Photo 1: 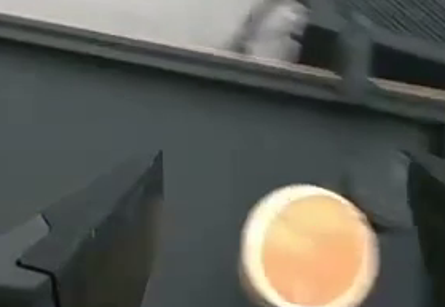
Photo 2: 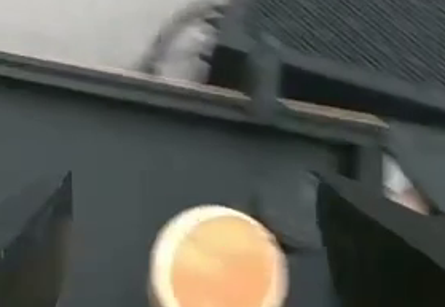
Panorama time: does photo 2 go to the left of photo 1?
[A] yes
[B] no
[B]

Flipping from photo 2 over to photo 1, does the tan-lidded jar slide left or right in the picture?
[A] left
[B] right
[B]

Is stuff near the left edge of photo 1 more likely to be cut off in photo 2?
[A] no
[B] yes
[B]

